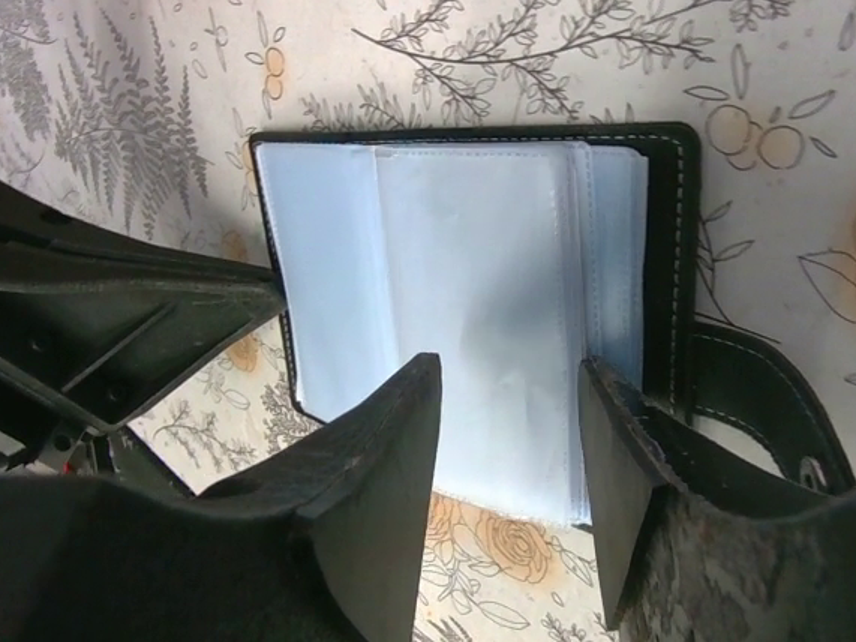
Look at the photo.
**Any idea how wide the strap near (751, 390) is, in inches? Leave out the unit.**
0.7

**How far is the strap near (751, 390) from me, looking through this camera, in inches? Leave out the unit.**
5.3

